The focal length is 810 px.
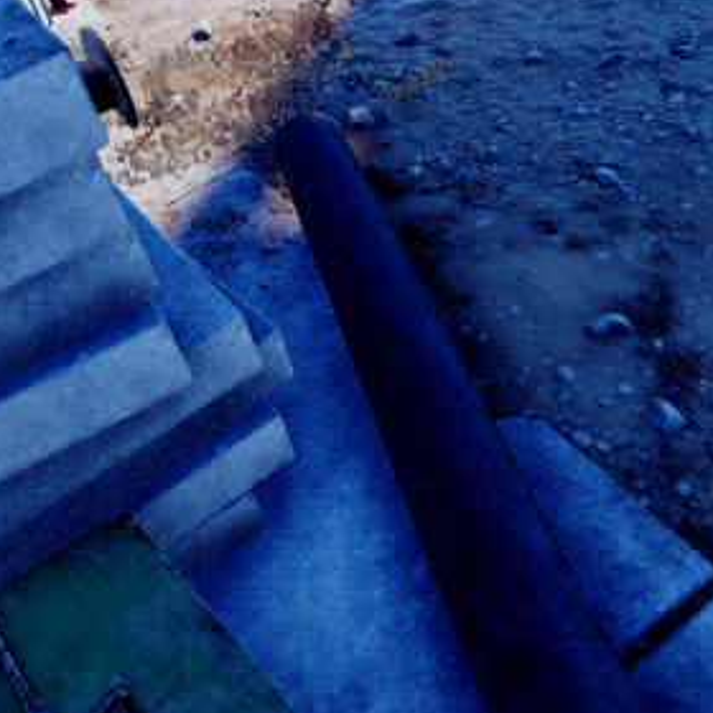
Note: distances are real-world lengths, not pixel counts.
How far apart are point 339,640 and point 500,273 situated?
7.08 feet

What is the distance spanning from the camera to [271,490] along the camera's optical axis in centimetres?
393

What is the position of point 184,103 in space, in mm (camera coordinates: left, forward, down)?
(1443, 6507, -2125)

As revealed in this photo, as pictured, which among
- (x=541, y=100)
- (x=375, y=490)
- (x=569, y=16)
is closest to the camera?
(x=375, y=490)

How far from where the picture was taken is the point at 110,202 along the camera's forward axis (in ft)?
7.79

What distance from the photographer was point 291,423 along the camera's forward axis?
4170 mm

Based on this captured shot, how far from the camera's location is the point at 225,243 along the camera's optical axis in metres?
5.26

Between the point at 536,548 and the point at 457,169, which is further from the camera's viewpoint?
the point at 457,169

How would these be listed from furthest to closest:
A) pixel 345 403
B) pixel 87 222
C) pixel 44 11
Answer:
pixel 44 11, pixel 345 403, pixel 87 222

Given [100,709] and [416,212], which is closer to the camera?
[100,709]

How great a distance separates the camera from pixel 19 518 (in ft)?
9.51

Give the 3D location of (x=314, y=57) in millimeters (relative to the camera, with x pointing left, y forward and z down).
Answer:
(371, 6673, -2565)

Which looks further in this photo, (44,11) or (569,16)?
(44,11)

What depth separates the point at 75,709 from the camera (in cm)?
245

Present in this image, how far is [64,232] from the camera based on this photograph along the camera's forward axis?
235cm

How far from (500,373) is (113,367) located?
2.14 m

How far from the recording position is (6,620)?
266 cm

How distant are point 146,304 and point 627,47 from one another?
188 inches

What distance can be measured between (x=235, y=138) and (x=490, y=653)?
14.2ft

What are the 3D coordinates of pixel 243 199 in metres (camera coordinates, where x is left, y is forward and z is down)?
(0.80, 5.55, -1.11)

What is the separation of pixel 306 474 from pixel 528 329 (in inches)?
53.6

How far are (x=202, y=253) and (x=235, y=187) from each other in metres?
0.71

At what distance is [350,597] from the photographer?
3.52 meters
